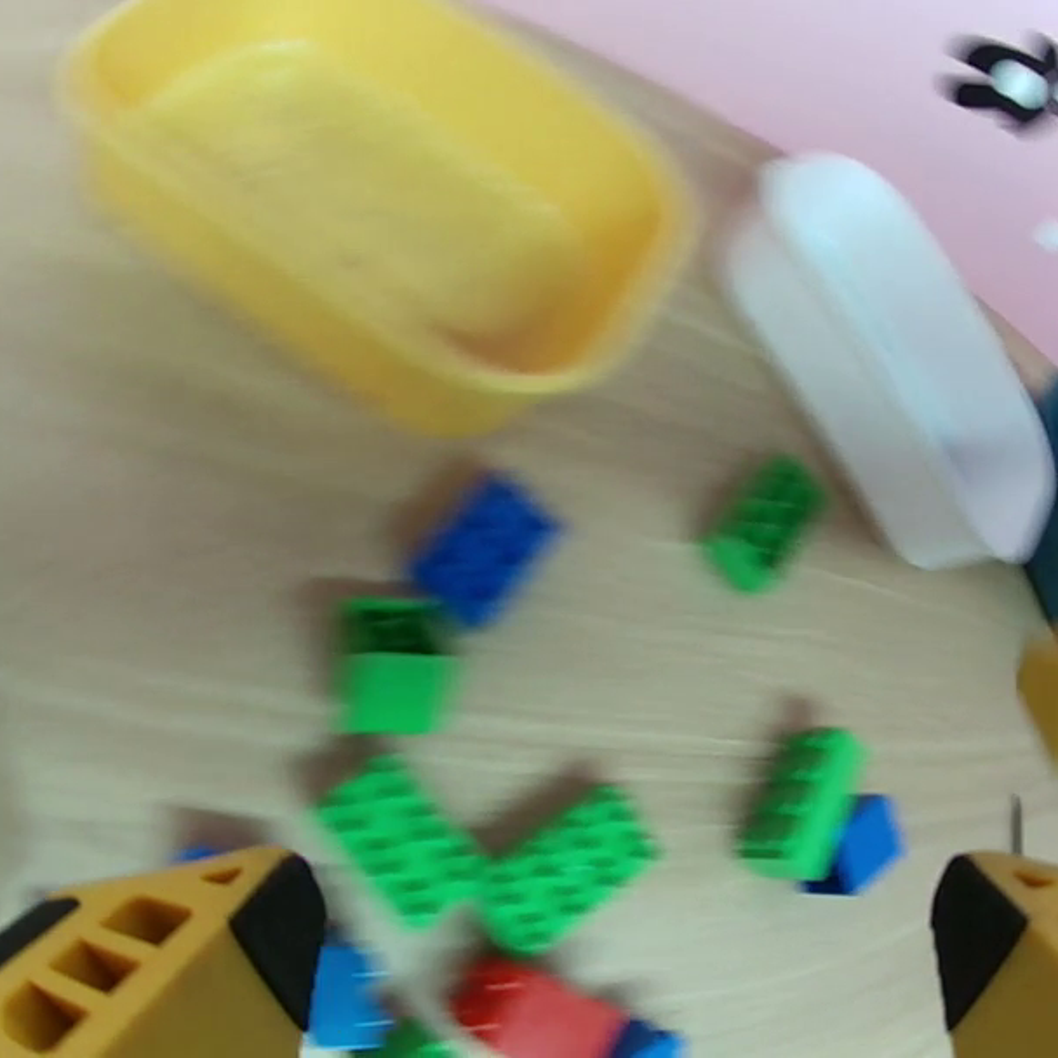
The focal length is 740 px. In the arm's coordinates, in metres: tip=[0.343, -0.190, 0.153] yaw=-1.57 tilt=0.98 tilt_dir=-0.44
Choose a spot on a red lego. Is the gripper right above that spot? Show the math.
Red lego: pixel (521, 1011)
Where the gripper would land: (389, 848)
Offset right in the image ≈ 0.036 m
Offset up in the image ≈ -0.050 m
Image right, in the arm's axes = (cos(yaw), sin(yaw)) = (cos(-1.57), sin(-1.57)) = (0.001, -1.000)
Image up, in the arm's axes = (-sin(yaw), cos(yaw)) = (1.000, 0.001)
Move = offset right × image right + offset up × image up = 0.036 × (0.001, -1.000) + (-0.050) × (1.000, 0.001) = (-0.050, -0.036) m
Goal = tip + move = (0.343, -0.190) + (-0.050, -0.036) = (0.293, -0.226) m
Length of the move = √((-0.050)² + (-0.036)²) = 0.062 m
Lined up (within 0.02 m)? 0.062 ≥ 0.02, so no
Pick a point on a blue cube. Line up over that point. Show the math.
Blue cube: pixel (477, 559)
Where the gripper would land: (389, 848)
Offset right in the image ≈ 0.023 m
Offset up in the image ≈ 0.093 m
Image right, in the arm's axes = (cos(yaw), sin(yaw)) = (cos(-1.57), sin(-1.57)) = (0.001, -1.000)
Image up, in the arm's axes = (-sin(yaw), cos(yaw)) = (1.000, 0.001)
Move = offset right × image right + offset up × image up = 0.023 × (0.001, -1.000) + 0.093 × (1.000, 0.001) = (0.093, -0.023) m
Goal = tip + move = (0.343, -0.190) + (0.093, -0.023) = (0.436, -0.213) m
Length of the move = √(0.093² + (-0.023)²) = 0.096 m
Lined up before moving (within 0.02 m)? 0.096 ≥ 0.02, so no
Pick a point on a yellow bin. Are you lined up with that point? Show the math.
Yellow bin: pixel (381, 178)
Where the gripper would land: (389, 848)
Offset right in the image ≈ -0.037 m
Offset up in the image ≈ 0.258 m
Image right, in the arm's axes = (cos(yaw), sin(yaw)) = (cos(-1.57), sin(-1.57)) = (0.001, -1.000)
Image up, in the arm's axes = (-sin(yaw), cos(yaw)) = (1.000, 0.001)
Move = offset right × image right + offset up × image up = -0.037 × (0.001, -1.000) + 0.258 × (1.000, 0.001) = (0.258, 0.037) m
Goal = tip + move = (0.343, -0.190) + (0.258, 0.037) = (0.601, -0.153) m
Length of the move = √(0.258² + 0.037²) = 0.261 m
Lined up (within 0.02 m)? 0.261 ≥ 0.02, so no
